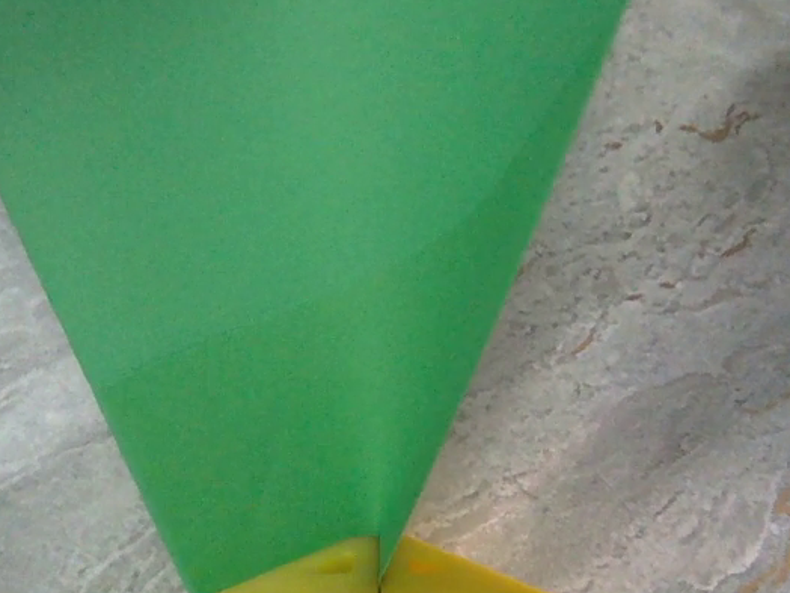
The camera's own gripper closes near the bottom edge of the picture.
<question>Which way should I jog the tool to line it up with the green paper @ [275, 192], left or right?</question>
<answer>Left.</answer>
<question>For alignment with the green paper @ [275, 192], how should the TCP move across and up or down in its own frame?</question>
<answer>16 millimetres to the left, 54 millimetres up.</answer>
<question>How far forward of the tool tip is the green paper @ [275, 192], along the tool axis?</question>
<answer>~24 millimetres.</answer>
